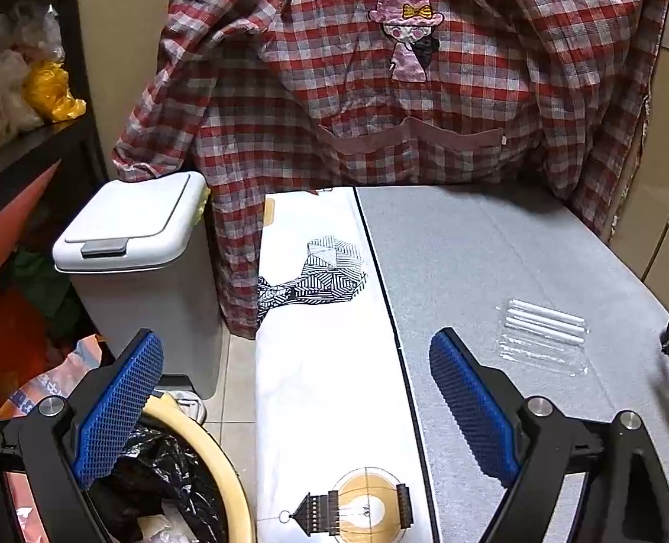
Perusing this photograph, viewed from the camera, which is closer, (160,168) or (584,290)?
(584,290)

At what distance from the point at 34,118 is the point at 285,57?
16.78 inches

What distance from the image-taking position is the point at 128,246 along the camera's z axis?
376 mm

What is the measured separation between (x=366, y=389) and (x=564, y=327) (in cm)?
22.8

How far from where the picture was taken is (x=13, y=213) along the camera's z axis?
1.109ft

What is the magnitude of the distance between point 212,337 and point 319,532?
0.483 m

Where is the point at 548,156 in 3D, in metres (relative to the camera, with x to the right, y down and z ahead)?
(0.325, -0.161, 0.460)

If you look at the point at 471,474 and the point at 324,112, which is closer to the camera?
the point at 471,474

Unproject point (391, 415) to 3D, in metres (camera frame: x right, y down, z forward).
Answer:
(0.046, 0.112, 0.266)

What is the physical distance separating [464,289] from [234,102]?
1.446 ft

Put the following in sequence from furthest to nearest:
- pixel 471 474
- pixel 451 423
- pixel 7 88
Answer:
pixel 7 88 > pixel 451 423 > pixel 471 474

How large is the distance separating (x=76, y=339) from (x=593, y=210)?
3.025 feet

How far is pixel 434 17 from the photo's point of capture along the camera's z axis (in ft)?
1.358

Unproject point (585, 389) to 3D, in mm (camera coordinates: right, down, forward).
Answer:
(237, 116, 270)

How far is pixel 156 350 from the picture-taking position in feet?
0.351

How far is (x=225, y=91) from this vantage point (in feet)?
1.662

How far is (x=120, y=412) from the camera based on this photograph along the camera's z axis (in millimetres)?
79

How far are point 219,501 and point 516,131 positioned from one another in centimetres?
57.3

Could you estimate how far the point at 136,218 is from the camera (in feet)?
1.390

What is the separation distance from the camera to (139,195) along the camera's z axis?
1.563ft

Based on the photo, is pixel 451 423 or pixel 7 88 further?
pixel 7 88

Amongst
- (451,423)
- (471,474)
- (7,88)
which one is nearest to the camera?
(471,474)

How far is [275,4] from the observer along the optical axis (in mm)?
428
